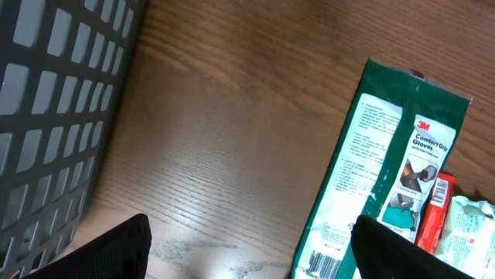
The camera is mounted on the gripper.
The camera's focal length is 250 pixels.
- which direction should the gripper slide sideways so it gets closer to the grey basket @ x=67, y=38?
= left
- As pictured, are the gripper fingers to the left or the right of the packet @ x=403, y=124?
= left
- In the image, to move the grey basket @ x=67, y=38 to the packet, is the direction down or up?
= down
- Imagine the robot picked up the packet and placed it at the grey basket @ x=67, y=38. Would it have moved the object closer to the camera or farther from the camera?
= closer
